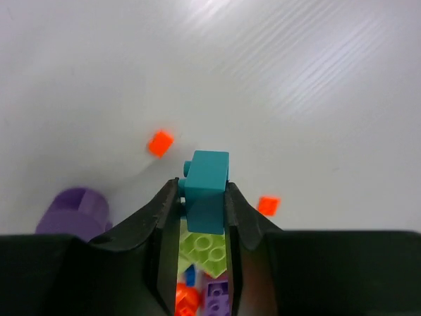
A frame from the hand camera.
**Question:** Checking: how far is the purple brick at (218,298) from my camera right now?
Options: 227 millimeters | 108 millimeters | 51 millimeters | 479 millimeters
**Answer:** 227 millimeters

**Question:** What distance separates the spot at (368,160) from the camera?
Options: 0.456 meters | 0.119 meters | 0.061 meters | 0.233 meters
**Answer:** 0.233 meters

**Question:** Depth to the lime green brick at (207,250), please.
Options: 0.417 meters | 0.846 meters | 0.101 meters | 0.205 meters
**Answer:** 0.205 meters

